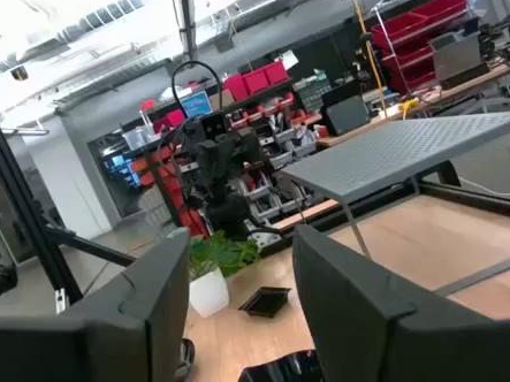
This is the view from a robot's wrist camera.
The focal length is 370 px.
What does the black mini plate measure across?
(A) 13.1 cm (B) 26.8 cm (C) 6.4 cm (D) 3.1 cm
(C) 6.4 cm
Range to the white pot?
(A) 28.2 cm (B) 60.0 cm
(B) 60.0 cm
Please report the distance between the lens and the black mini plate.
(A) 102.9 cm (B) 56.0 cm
(B) 56.0 cm
